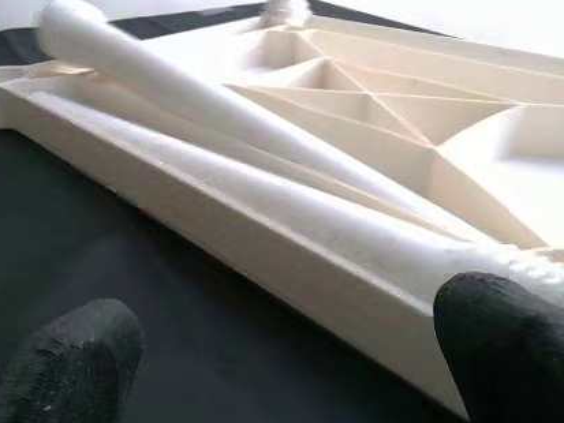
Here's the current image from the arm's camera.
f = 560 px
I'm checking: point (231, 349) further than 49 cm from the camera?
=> No.
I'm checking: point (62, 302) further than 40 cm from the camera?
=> No.
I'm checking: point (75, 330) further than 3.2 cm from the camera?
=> Yes.
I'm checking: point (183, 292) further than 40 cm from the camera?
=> No.
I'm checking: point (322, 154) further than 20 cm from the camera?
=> Yes.
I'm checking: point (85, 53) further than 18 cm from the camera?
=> Yes.
